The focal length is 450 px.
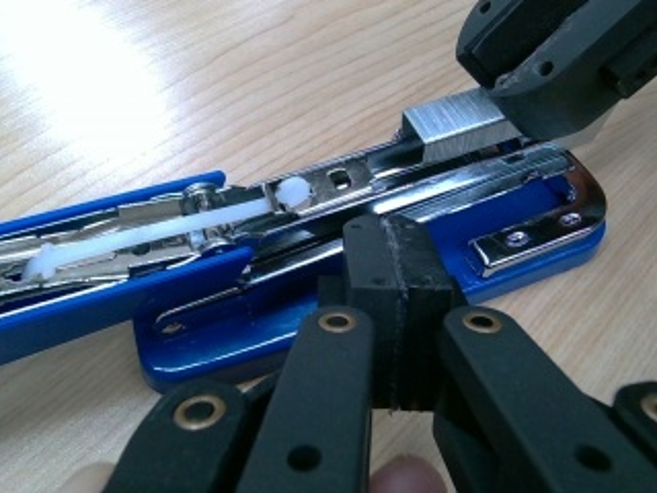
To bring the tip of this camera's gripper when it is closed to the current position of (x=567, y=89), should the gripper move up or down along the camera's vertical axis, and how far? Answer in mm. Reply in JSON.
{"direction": "up", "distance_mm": 36}

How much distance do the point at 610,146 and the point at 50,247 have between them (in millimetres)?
177

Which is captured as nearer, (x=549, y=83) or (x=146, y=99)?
(x=549, y=83)

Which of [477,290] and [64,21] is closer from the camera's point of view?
[477,290]

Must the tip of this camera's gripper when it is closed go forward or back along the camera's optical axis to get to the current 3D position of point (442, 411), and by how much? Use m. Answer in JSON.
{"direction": "back", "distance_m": 0.039}

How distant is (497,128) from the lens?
0.109m

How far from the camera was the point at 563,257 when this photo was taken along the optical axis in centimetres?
12.0

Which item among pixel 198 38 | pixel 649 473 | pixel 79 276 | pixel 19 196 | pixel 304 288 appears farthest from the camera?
pixel 198 38

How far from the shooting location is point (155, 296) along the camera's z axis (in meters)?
0.092

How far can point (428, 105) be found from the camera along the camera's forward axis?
110 mm

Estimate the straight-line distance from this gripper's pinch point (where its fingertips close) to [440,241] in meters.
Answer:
0.019

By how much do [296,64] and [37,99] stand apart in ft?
0.326

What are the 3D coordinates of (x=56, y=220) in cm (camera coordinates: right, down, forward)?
(-5.8, -0.5, 9.5)

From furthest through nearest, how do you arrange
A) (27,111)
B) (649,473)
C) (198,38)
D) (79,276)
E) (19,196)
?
(198,38) → (27,111) → (19,196) → (79,276) → (649,473)

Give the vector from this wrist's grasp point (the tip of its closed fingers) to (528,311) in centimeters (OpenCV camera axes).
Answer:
(4.3, 1.6, 1.0)

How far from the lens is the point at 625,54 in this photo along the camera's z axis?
0.297ft

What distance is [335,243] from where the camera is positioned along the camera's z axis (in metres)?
0.106

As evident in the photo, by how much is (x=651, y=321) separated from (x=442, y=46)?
136 mm

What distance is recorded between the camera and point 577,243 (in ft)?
0.394

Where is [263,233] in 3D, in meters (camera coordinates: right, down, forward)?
(-0.014, -0.003, 0.098)

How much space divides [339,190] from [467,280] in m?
0.041

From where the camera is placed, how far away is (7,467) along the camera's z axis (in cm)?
9.8

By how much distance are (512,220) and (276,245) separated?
6.5 cm

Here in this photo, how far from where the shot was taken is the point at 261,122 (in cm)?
16.3

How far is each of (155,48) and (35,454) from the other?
157 millimetres

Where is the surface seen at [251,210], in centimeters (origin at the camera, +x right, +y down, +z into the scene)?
(-1.7, -0.8, 10.0)

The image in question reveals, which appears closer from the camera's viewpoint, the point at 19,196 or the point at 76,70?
the point at 19,196
